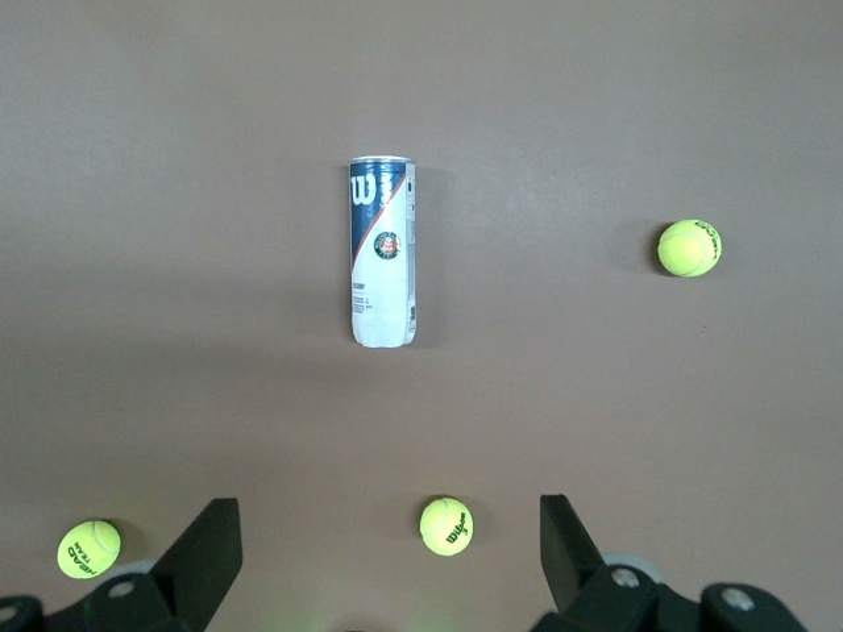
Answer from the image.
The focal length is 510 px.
Prompt: Suppose the planner mirrors the frame horizontally. Which side, left or right, holds the tennis ball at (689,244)?
A. right
B. left
Response: B. left

Prompt: If the tennis ball gets towed away from the middle of the image, which side goes first, right or left?
A. left
B. right
Response: B. right

